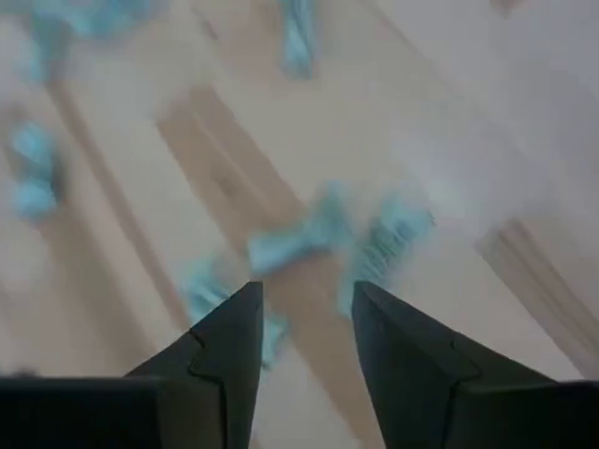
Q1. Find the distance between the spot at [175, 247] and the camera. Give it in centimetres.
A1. 20.4 cm or so.

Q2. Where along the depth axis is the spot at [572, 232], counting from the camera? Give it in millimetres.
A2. It's about 184 mm away.

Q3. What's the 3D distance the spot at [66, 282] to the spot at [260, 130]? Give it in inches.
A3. Roughly 5.1 in in a straight line.

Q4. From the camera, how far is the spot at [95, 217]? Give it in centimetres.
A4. 21.3 cm.

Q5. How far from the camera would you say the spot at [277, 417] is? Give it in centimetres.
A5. The depth is 18.1 cm.

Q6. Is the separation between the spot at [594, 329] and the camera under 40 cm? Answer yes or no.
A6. yes

